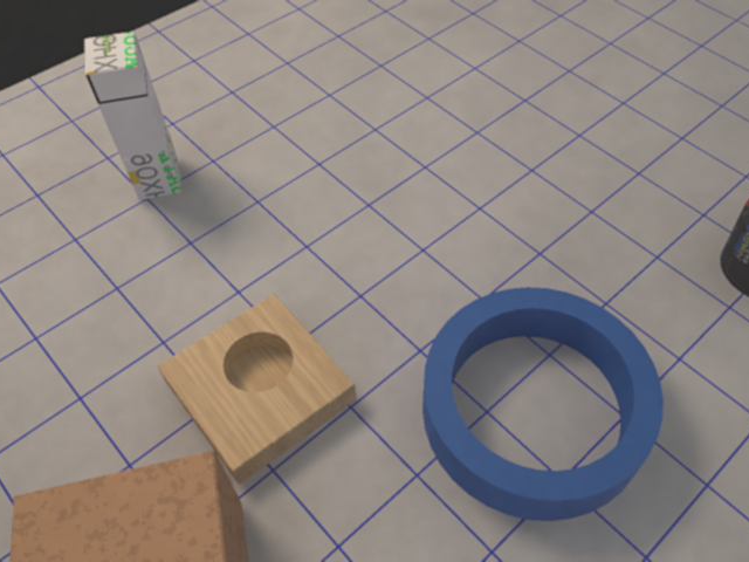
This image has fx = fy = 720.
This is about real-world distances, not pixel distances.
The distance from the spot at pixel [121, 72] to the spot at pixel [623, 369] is 26.1 cm.
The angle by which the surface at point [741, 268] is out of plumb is 3°.
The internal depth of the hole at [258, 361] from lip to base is 1.3 cm.
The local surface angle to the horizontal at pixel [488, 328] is 90°.
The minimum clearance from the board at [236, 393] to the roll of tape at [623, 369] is 3.0 cm.
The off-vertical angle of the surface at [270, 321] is 90°.
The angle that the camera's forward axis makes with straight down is 36°.
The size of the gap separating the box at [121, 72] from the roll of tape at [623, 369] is 17.2 cm.
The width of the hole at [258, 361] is 3.1 cm.
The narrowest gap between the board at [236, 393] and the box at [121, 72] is 9.8 cm.
